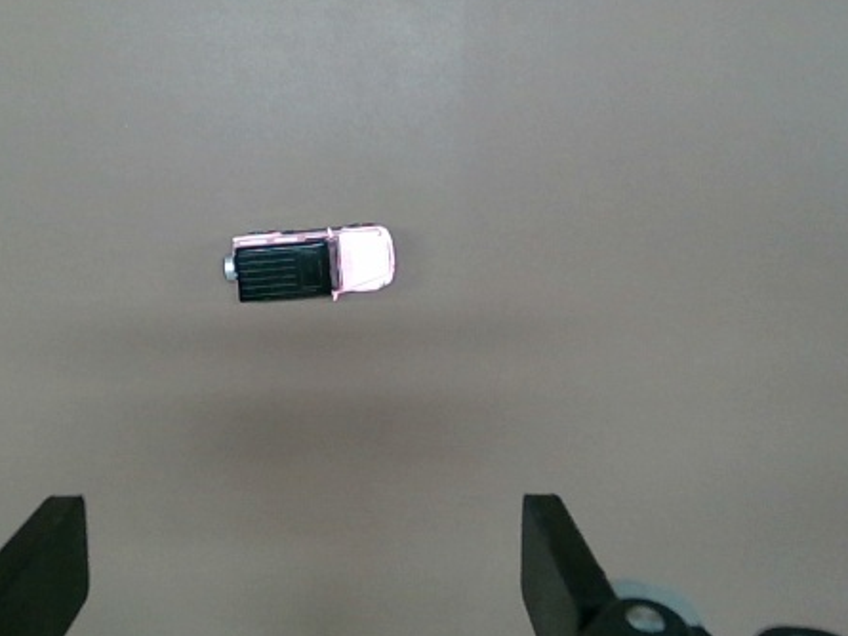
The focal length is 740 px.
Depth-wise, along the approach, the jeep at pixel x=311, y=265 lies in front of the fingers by 39.8 cm.
